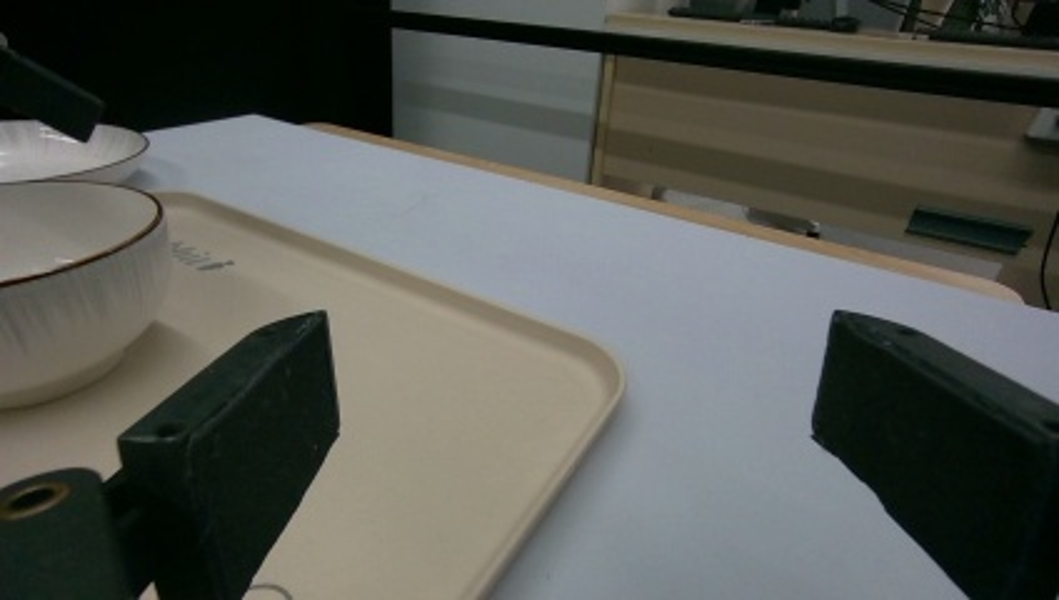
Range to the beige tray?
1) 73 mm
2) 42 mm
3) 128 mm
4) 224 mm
4

